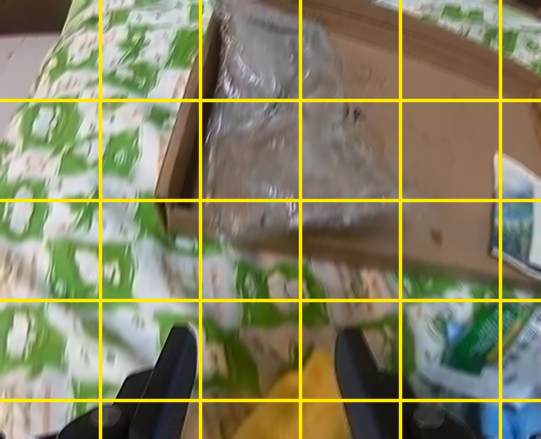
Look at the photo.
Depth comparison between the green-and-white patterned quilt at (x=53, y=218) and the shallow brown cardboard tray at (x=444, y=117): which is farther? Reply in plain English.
It's the shallow brown cardboard tray.

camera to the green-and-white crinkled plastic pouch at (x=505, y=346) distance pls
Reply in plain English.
Estimated at 7.2 inches.

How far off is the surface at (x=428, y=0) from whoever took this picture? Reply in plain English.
Close to 13.3 inches.

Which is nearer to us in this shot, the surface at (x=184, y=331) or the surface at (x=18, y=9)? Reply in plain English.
The surface at (x=184, y=331) is in front.

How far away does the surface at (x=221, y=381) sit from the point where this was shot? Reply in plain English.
6.4 inches or so.

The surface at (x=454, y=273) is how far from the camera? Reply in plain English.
I'd say 8.3 inches.

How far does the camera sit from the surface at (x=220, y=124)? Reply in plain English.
8.0 inches.

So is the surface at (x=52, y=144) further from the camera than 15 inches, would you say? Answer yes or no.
no

